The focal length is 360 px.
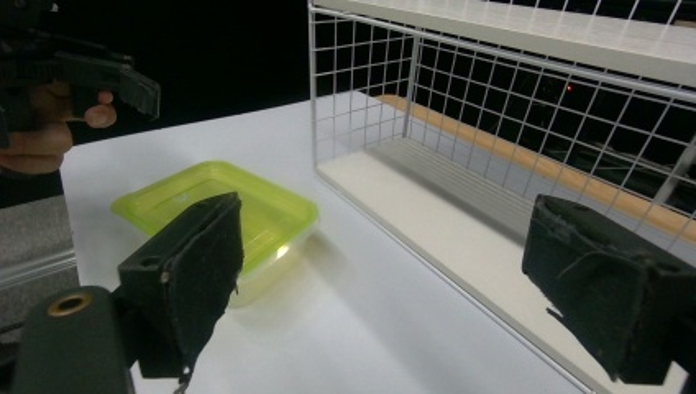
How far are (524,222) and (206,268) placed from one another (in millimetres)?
349

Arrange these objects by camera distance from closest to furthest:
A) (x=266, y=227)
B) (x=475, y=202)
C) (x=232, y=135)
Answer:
(x=266, y=227), (x=475, y=202), (x=232, y=135)

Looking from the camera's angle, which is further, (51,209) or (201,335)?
(51,209)

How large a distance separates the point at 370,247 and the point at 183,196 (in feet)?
0.640

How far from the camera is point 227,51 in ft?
3.567

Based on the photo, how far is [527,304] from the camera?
0.895 ft

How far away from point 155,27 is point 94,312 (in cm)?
112.2

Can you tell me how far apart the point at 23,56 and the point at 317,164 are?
0.291 m

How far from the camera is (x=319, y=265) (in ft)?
1.046

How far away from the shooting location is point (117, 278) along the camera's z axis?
297mm

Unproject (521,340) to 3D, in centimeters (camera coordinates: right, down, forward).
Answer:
(12.7, 10.6, 26.0)

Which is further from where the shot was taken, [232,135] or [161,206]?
[232,135]

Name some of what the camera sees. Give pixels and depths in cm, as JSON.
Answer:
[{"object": "wooden strip", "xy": [526, 161], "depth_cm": 48.9}]

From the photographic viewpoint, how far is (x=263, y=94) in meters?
1.218

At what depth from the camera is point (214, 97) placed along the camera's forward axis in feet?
3.727

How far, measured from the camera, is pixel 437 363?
24.5cm

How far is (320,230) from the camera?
0.357 metres

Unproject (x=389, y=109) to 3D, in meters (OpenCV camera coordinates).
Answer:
(0.074, -0.152, 0.619)
